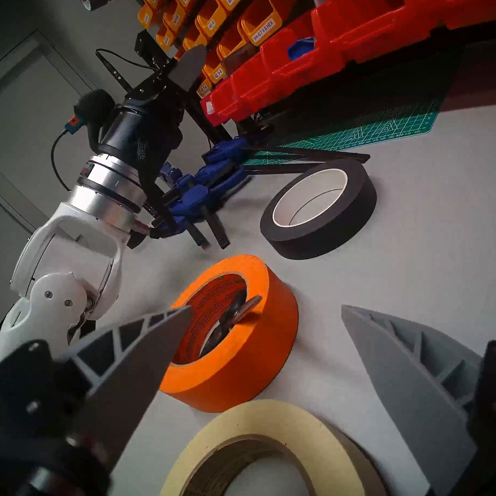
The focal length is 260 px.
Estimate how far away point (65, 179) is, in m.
1.855
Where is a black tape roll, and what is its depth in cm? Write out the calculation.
Position in the image: (303, 232)
Edges: (269, 242), (369, 179)
Size in pixels = √((369 − 269)² + (242 − 179)²) = 118 px
Actual size ≈ 9.8 cm
Distance = focal length × actual size / size in pixels = 260 × 9.8 / 118 = 21.6 cm
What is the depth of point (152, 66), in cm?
61.4
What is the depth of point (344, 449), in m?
0.086
